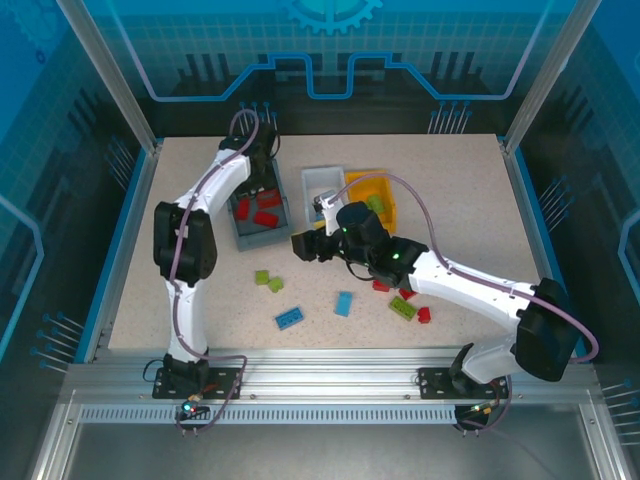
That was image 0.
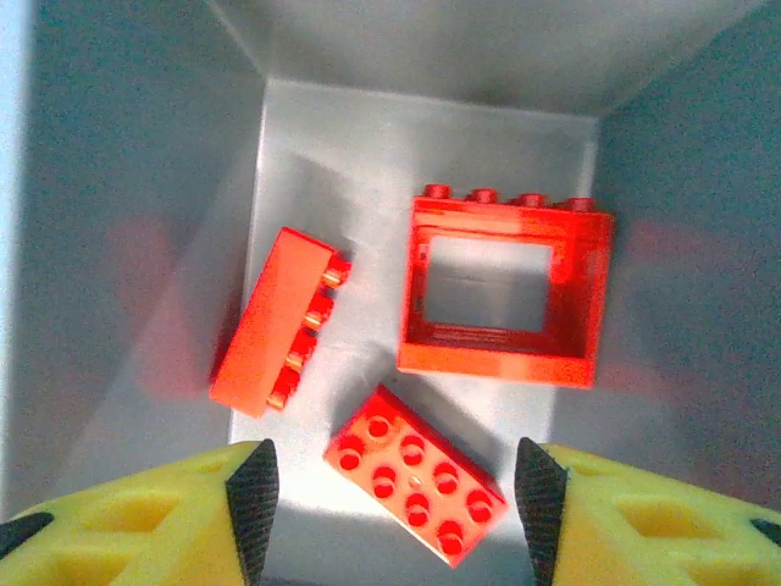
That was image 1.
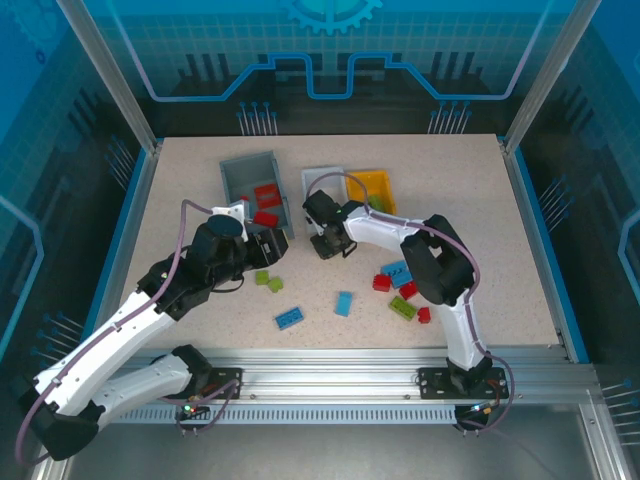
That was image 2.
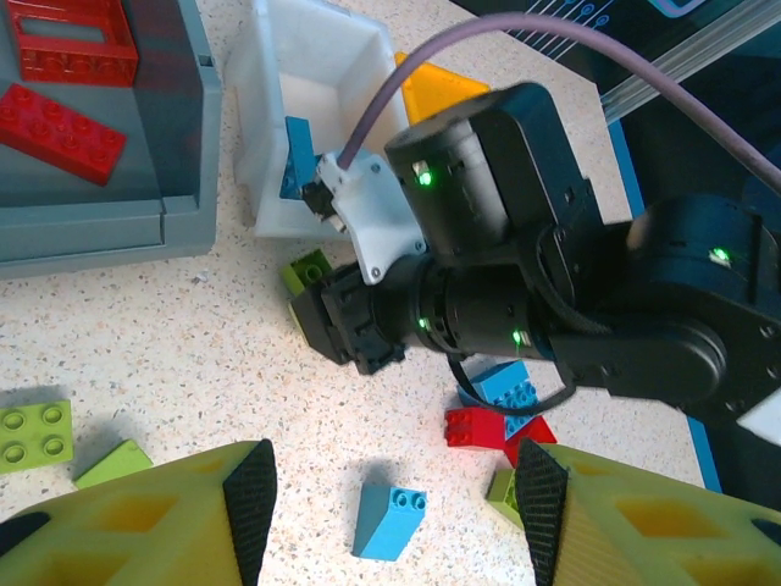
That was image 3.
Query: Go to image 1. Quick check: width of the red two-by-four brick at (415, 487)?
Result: The breadth of the red two-by-four brick at (415, 487) is about 1.2 in.
